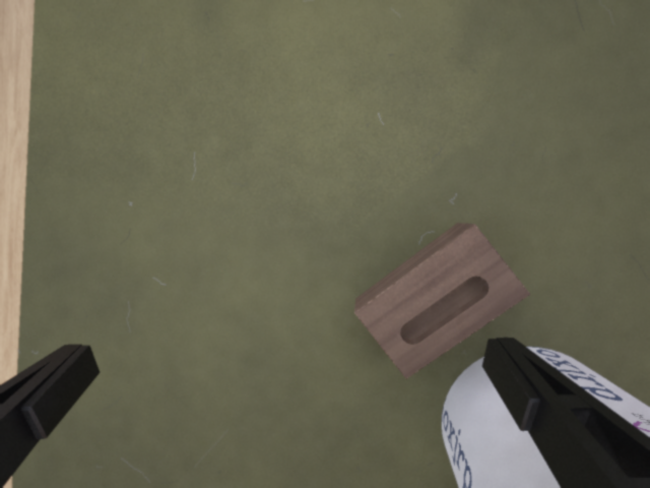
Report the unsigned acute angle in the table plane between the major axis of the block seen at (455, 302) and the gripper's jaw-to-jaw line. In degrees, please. around 37°
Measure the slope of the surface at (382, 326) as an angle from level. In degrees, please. around 0°
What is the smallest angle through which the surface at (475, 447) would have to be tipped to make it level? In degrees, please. around 89°
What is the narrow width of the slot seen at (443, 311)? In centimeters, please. around 1.0 centimetres
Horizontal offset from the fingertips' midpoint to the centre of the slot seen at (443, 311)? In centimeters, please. around 5.4 centimetres
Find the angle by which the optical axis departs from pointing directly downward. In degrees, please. around 8°
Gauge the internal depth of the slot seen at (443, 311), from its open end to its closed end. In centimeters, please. around 0.6 centimetres
